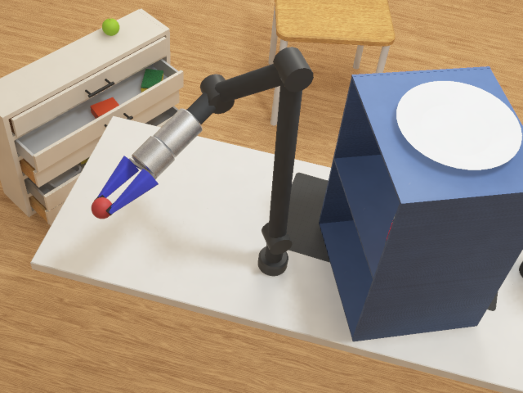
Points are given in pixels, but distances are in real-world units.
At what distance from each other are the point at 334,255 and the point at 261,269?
0.596 feet

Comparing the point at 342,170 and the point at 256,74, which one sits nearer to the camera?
the point at 256,74

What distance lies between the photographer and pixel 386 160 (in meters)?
1.30

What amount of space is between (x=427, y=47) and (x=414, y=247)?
2.27 meters

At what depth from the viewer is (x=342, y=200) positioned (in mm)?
1739

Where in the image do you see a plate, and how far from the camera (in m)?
(458, 125), 1.366 m

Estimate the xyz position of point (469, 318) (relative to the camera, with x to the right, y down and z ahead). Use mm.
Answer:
(458, 269, 1615)

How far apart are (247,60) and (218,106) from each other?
1898 millimetres

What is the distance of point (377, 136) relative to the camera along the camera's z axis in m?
1.34

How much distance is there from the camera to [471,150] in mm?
1327

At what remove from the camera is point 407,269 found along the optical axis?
140.6cm

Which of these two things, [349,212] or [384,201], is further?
[349,212]

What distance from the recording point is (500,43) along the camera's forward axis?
348.2 cm

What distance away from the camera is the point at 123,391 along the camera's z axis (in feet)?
7.29

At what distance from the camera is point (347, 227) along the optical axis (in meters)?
1.79

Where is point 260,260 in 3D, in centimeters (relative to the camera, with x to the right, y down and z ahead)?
(-0.3, 14.7, 167.9)

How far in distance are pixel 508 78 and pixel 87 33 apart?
1909mm

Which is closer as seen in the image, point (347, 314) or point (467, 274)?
point (467, 274)
